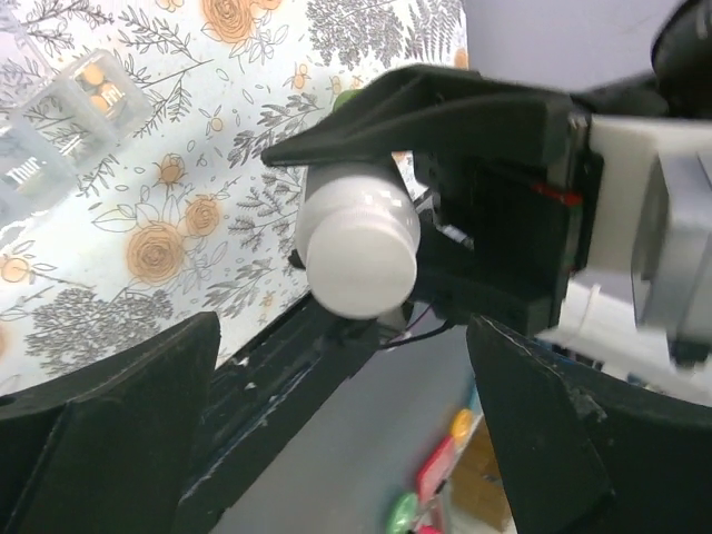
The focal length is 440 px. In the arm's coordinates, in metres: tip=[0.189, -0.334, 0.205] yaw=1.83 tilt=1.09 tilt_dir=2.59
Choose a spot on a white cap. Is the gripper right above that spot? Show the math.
White cap: pixel (362, 267)
Spot straight below the gripper: (94, 260)
Offset right in the image ~ 0.009 m
Offset up in the image ~ 0.018 m
Image right, in the arm's axes = (cos(yaw), sin(yaw)) = (cos(1.83), sin(1.83)) = (-0.256, 0.967)
Image up, in the arm's axes = (-sin(yaw), cos(yaw)) = (-0.967, -0.256)
Move = offset right * image right + offset up * image up = 0.009 * (-0.256, 0.967) + 0.018 * (-0.967, -0.256) = (-0.020, 0.004) m
New position = tip + move = (0.189, -0.334) + (-0.020, 0.004) = (0.169, -0.330) m
Length of the move = sqrt((-0.020)**2 + 0.004**2) = 0.02040 m
Lined up (within 0.02 m)? 0.02040 >= 0.02, so no
